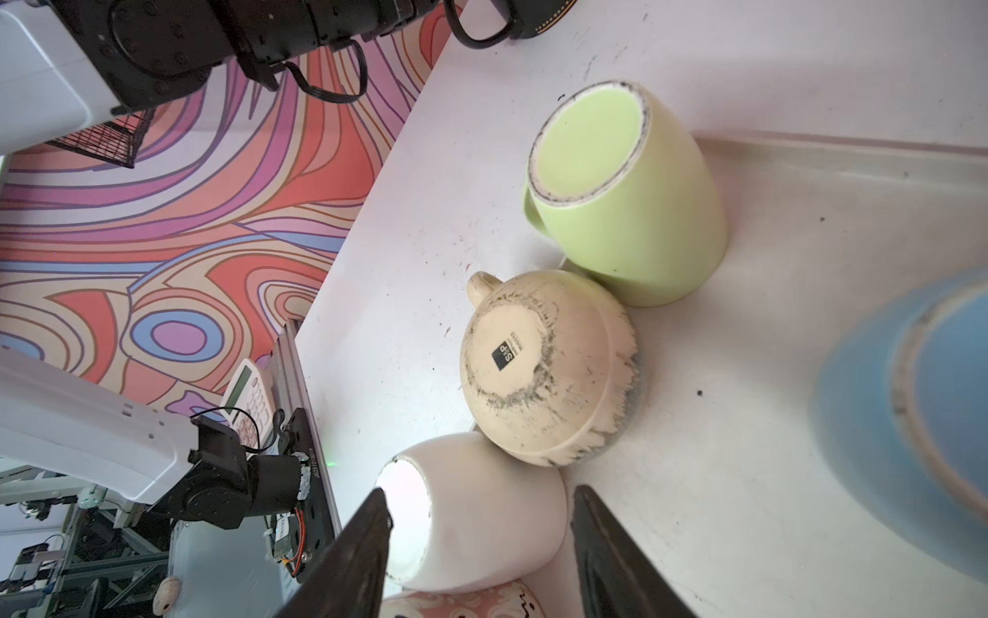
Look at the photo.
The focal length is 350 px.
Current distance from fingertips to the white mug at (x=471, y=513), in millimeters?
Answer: 86 mm.
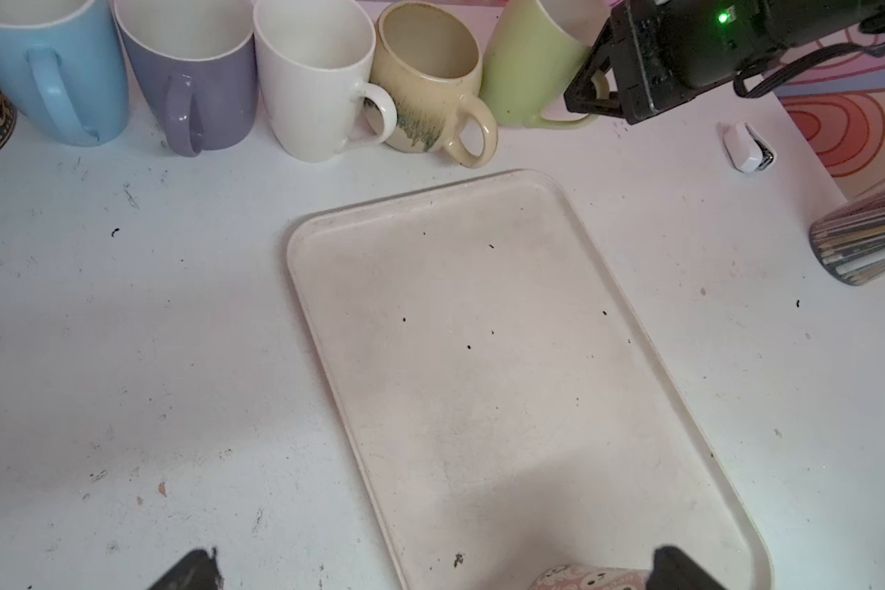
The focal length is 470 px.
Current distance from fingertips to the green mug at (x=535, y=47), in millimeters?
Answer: 361 mm.
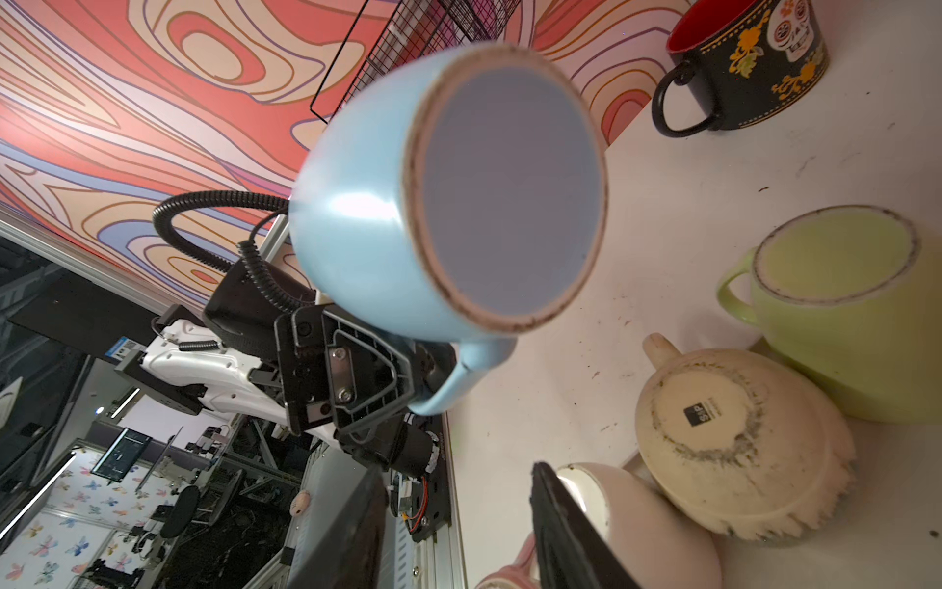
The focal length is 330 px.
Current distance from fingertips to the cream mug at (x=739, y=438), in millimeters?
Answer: 165 mm.
